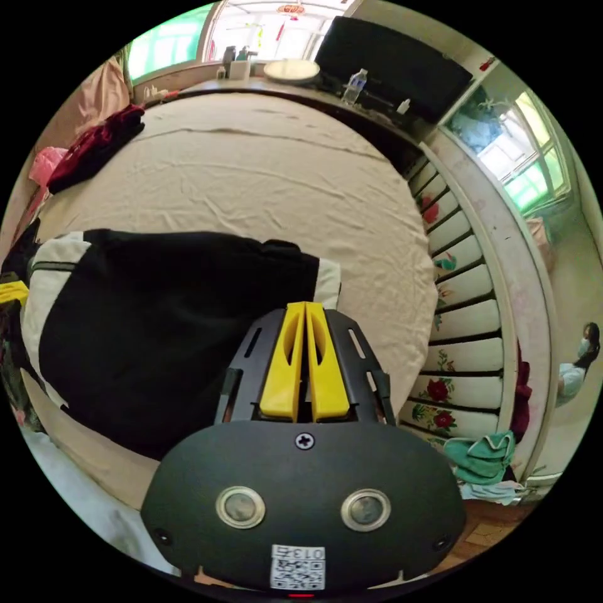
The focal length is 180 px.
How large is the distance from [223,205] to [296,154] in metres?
0.213

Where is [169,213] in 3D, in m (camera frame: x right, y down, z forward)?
(-0.189, -0.133, 0.186)

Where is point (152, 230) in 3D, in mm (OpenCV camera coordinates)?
(-206, -104, 175)

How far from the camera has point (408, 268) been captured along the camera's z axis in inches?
10.71

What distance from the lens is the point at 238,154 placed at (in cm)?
24.5

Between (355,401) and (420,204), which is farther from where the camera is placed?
(420,204)

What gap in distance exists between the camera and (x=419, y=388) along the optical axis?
23.44 inches

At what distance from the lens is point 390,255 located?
0.874 feet

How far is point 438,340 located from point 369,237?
57.2cm

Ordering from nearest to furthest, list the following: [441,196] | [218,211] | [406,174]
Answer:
[218,211] < [441,196] < [406,174]

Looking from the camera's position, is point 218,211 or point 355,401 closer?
point 355,401

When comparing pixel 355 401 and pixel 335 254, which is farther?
pixel 335 254

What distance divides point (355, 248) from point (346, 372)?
0.219 meters

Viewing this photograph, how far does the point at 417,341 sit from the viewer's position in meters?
0.237

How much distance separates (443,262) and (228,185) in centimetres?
76.7

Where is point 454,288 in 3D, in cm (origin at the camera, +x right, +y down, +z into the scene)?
(56.8, -6.7, 51.0)

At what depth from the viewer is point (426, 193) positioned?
622mm

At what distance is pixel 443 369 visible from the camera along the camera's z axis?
50.9 cm

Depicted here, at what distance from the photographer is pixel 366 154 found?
36.8 cm

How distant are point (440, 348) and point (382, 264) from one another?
549mm

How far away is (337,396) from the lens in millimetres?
63

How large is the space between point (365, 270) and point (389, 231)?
0.118 m

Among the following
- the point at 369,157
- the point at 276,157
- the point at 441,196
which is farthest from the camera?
the point at 441,196
